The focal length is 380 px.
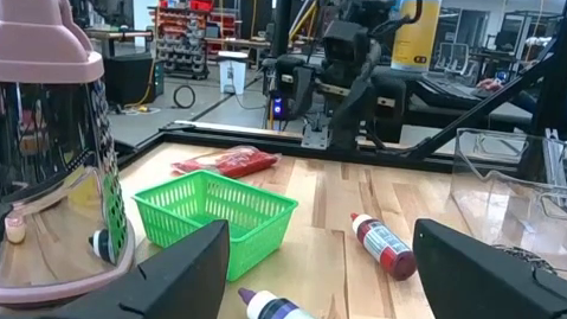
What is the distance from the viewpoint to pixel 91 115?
1.013ft

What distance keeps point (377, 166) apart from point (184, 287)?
2.265 feet

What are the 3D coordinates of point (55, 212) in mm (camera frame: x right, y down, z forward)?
(-184, 43, 309)

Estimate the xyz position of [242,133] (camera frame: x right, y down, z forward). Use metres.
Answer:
(-0.087, -0.054, 0.812)

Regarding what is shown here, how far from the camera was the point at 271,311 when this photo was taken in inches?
11.64

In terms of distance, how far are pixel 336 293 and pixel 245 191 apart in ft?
0.508

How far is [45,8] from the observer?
0.267 m

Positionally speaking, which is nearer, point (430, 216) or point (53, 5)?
point (53, 5)

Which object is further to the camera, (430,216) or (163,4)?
(163,4)

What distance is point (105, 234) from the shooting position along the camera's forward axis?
338mm

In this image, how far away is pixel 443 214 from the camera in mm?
557

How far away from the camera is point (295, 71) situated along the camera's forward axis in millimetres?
546

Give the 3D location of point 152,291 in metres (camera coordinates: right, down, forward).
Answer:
(-0.022, 0.022, 0.065)

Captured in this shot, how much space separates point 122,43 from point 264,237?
16.147 feet

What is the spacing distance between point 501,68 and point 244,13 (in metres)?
2.972

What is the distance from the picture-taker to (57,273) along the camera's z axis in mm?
318

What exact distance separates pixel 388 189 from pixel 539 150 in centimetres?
29.4

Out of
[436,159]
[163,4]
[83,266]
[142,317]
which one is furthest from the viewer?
[163,4]

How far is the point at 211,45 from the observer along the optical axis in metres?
4.908

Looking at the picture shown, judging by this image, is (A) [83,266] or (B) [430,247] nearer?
(B) [430,247]

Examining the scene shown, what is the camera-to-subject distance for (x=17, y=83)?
0.272m

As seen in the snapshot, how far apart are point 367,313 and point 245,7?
15.678 ft

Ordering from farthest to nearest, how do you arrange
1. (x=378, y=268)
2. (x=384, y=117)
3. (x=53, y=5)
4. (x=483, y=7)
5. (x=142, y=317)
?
(x=483, y=7)
(x=384, y=117)
(x=378, y=268)
(x=53, y=5)
(x=142, y=317)
